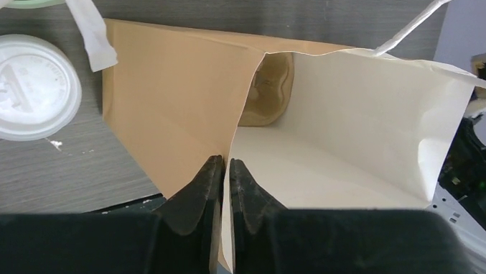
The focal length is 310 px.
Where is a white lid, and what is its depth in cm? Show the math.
Location: (19, 88)
Opposite edges: (2, 138), (36, 38)
Span in pixels = √((36 − 2)² + (138 − 38)²) = 106 px
Real span ≈ 9.5 cm
Depth = focal length × real span ÷ span in pixels = 310 × 9.5 ÷ 106 = 27.8 cm
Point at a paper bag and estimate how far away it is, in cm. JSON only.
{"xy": [351, 150], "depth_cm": 34.3}
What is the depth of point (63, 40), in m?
0.32
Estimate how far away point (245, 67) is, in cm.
13.0
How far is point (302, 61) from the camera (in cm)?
39.7
